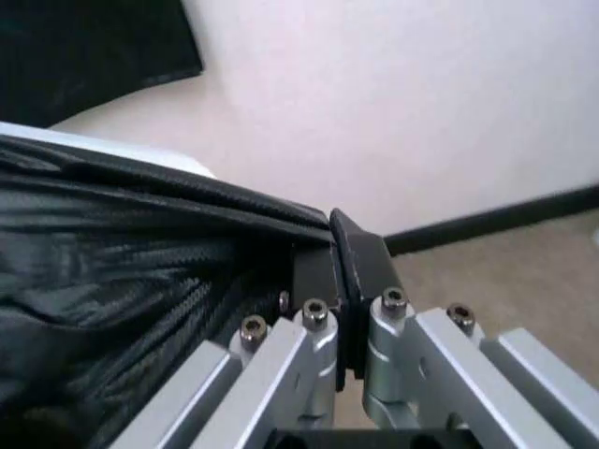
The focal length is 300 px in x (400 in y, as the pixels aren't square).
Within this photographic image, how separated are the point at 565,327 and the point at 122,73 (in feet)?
2.454

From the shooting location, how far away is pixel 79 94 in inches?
16.19

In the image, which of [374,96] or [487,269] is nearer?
[374,96]

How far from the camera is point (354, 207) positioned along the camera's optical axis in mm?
585

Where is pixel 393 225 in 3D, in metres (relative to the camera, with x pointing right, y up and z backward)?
(0.201, -0.001, -0.619)

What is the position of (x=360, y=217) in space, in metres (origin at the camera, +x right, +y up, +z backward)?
(0.130, 0.012, -0.604)

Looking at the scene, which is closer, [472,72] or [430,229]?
[472,72]

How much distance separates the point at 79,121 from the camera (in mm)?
459

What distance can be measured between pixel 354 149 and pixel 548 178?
1.236ft

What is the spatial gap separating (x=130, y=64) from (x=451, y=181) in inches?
21.03

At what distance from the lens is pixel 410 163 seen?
528 mm

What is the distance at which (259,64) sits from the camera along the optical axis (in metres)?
0.421

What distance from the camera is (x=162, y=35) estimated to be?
368 millimetres

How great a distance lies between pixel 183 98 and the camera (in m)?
0.446

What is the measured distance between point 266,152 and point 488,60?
13.41 inches

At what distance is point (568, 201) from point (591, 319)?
17.7 cm

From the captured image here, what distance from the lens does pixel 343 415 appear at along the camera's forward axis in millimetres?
532

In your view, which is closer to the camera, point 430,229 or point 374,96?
point 374,96

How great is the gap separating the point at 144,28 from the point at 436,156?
1.511ft

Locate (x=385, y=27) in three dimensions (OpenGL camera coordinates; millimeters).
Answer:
(118, 194, -397)

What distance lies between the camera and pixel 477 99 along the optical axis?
460 millimetres
